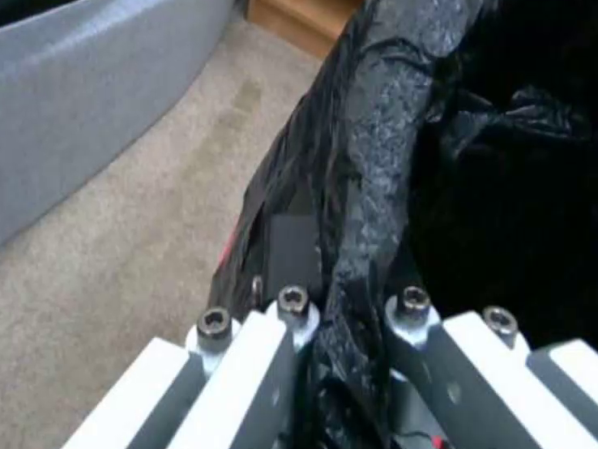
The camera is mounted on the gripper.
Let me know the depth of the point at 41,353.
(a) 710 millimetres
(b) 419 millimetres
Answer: b
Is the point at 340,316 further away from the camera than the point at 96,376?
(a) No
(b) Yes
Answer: a
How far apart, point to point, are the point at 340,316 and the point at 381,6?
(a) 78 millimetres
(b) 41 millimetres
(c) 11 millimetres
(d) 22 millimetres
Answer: a
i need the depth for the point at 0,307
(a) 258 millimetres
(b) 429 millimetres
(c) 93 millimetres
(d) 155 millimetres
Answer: b
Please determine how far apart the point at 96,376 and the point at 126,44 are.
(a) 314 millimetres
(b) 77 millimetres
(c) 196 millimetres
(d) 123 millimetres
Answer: a
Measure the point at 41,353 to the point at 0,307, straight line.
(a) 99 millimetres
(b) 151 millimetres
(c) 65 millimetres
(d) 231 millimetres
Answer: c
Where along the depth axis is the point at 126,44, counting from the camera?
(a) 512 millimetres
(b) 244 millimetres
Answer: a
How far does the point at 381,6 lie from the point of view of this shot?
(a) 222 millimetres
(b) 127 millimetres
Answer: b
